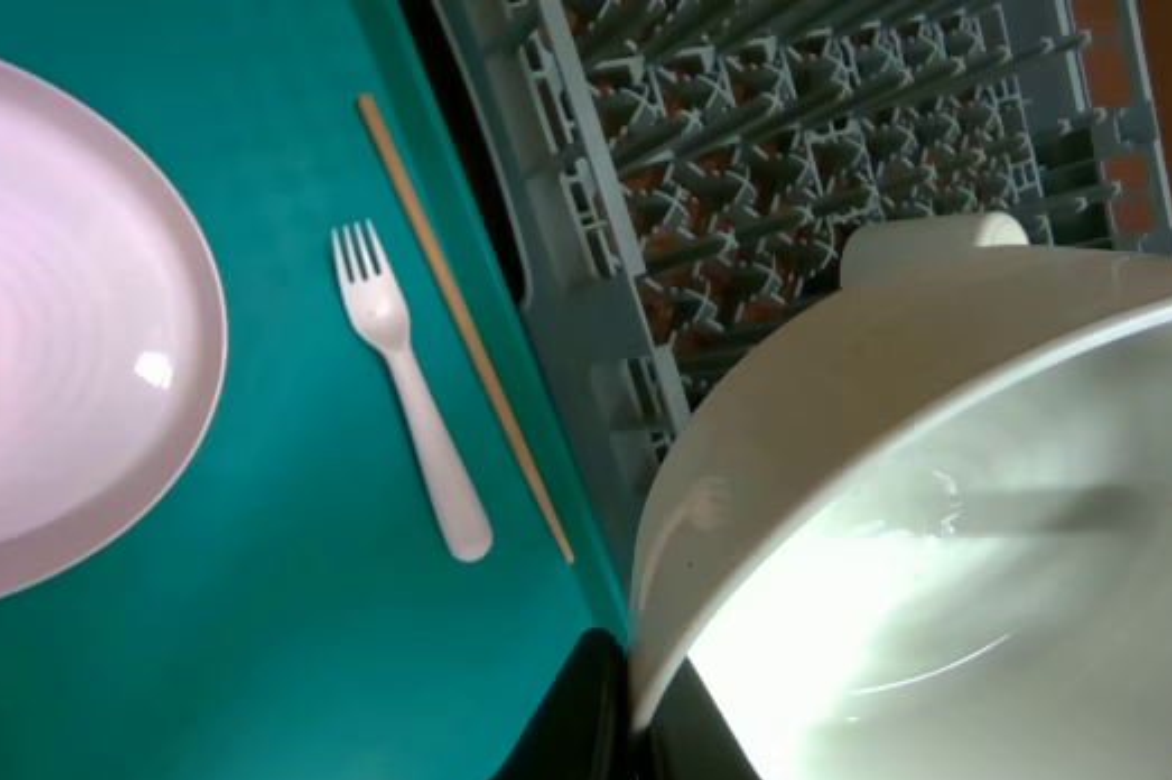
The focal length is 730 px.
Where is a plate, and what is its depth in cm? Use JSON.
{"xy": [52, 223], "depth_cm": 25.9}
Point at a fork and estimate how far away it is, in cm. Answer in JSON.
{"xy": [370, 292], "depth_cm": 31.8}
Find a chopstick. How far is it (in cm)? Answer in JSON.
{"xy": [370, 113], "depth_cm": 32.1}
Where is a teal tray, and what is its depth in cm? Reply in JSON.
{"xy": [272, 660], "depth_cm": 30.0}
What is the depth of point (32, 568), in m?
0.248
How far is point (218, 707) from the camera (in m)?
0.289
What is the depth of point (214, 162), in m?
0.291
